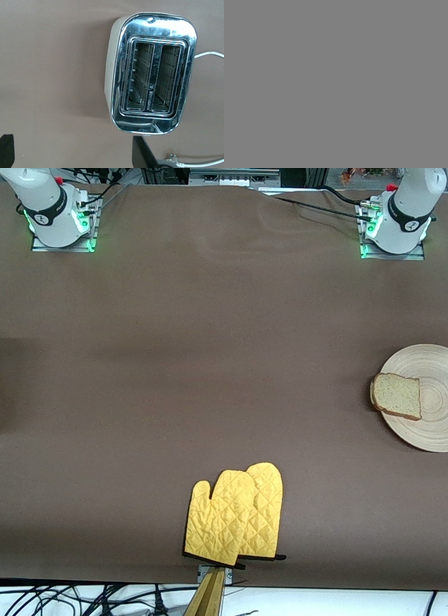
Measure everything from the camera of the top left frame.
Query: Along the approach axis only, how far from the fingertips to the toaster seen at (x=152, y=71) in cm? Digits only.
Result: 22.8
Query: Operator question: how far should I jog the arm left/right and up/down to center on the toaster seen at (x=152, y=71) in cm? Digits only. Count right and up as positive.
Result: [+13.6, +2.5]
